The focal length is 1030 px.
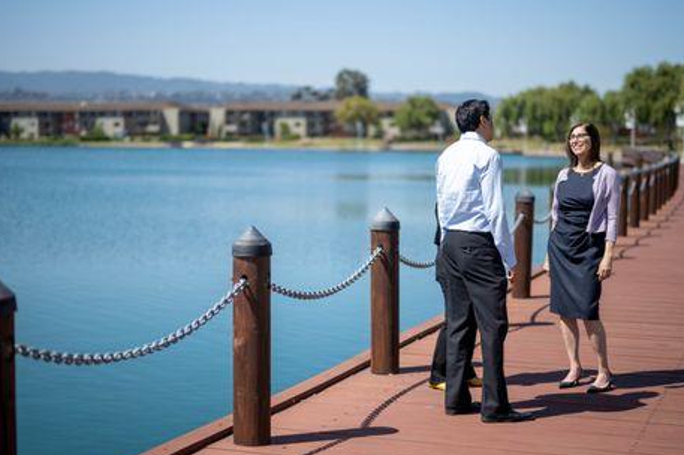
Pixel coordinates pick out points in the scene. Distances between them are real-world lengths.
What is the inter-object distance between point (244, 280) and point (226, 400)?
20.3 ft

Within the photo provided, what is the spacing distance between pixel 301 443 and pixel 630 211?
17.2m

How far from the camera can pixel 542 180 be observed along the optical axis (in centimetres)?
7650

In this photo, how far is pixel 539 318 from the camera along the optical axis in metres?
11.3

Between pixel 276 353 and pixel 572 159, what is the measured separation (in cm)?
793

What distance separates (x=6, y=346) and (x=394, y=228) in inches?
170

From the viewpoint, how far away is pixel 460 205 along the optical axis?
663 cm

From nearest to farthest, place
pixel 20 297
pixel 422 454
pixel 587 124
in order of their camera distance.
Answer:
pixel 422 454 → pixel 587 124 → pixel 20 297

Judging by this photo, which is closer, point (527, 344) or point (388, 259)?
point (388, 259)

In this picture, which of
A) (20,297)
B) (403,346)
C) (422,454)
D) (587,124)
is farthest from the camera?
(20,297)

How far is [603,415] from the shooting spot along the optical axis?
23.4 feet

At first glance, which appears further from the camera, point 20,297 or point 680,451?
point 20,297

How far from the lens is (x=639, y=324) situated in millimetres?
10850

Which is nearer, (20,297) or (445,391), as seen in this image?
(445,391)

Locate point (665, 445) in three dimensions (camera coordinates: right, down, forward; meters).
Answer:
(2.01, 1.35, 6.38)

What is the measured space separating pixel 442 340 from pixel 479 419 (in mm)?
814

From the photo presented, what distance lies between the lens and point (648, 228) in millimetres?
22423

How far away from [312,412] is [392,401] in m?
0.64

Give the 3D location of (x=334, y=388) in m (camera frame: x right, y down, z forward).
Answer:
(-0.06, 1.23, 7.89)

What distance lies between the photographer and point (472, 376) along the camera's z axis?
7.69 m

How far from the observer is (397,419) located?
6955 mm

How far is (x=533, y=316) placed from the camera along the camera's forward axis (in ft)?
37.4

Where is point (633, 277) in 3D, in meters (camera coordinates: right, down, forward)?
(4.10, 0.70, 14.48)
